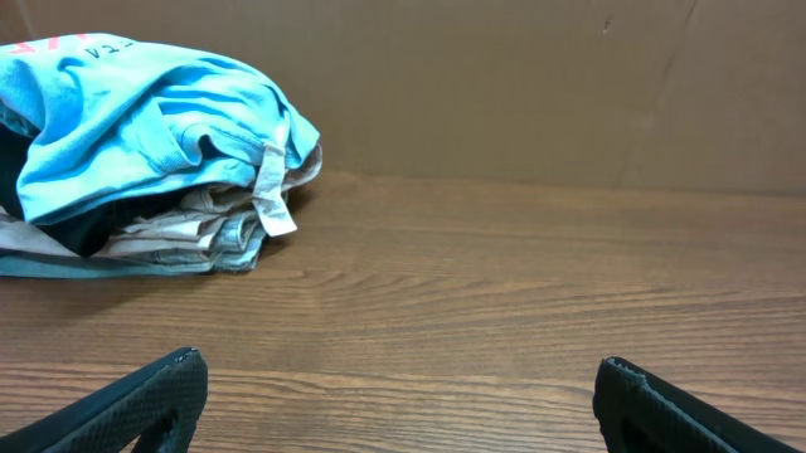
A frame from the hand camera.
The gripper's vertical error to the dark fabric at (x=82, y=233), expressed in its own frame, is 5.9cm down.
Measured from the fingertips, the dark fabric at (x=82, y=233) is 30.1cm away.
